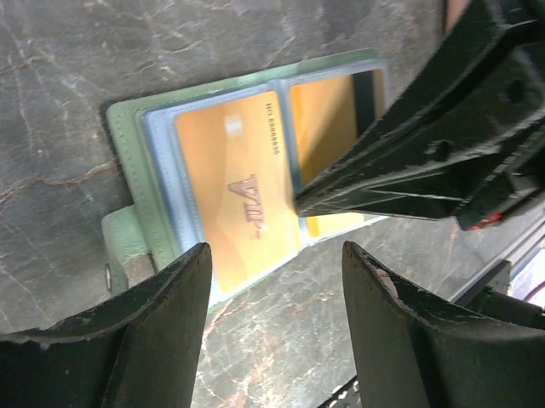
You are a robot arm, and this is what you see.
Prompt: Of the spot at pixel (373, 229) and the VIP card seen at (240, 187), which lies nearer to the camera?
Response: the VIP card seen at (240, 187)

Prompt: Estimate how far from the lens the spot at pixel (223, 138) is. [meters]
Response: around 0.161 m

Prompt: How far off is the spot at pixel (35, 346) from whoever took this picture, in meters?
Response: around 0.042 m

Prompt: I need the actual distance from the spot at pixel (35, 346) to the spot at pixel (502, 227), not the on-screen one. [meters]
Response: around 0.535 m

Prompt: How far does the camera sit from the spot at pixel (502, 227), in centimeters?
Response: around 46.7 cm

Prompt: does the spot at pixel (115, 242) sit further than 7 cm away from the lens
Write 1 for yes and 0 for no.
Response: 1

